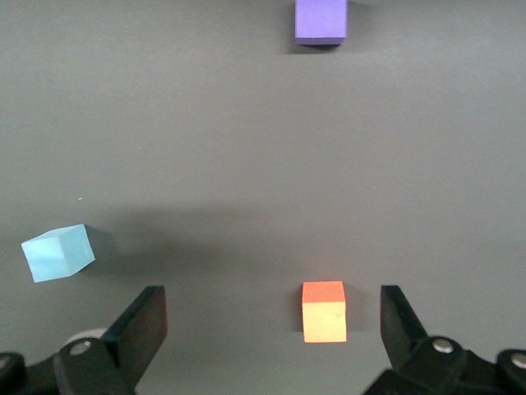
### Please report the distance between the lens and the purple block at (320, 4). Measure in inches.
I'd estimate 17.5in.

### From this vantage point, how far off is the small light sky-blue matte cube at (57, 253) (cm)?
The camera is 52.2cm from the small light sky-blue matte cube at (57, 253).

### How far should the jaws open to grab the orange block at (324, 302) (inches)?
The orange block at (324, 302): about 2.3in.

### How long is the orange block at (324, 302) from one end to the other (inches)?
Maybe 3.3in.

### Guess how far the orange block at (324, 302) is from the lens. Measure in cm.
Roughly 51.6cm from the viewpoint.

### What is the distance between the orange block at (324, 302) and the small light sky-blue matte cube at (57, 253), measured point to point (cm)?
38.9cm or so.

